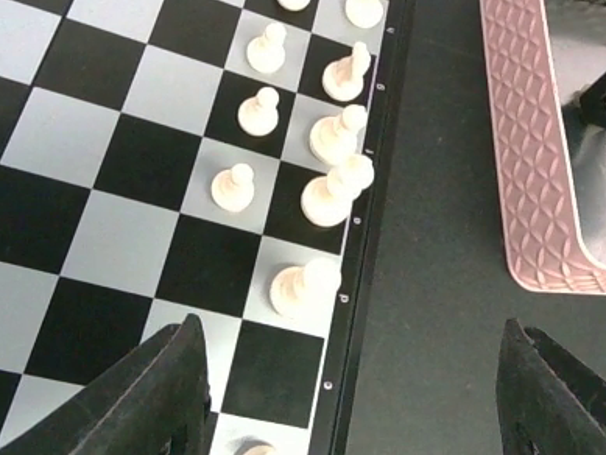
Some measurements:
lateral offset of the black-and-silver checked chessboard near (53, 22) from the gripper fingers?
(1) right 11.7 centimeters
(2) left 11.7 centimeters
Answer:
2
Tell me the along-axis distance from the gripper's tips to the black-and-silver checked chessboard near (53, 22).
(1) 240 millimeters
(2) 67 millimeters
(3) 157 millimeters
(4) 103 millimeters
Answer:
3
